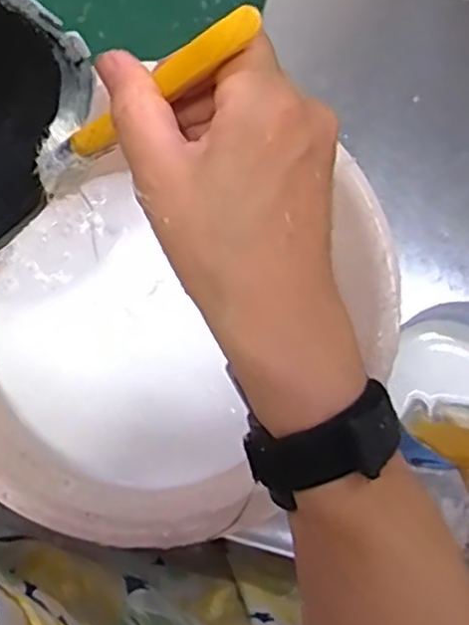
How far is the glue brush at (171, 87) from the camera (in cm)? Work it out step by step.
Edge pixels: (40, 178), (257, 7)
Real size across the view ≈ 11.5 cm
Size in the image = √((257 − 40)² + (178 − 7)²) = 276 px
Focal length ≈ 690 px
Distance from the camera = focal length × real size ÷ size in the image = 690 × 11.5 ÷ 276 = 28.8 cm
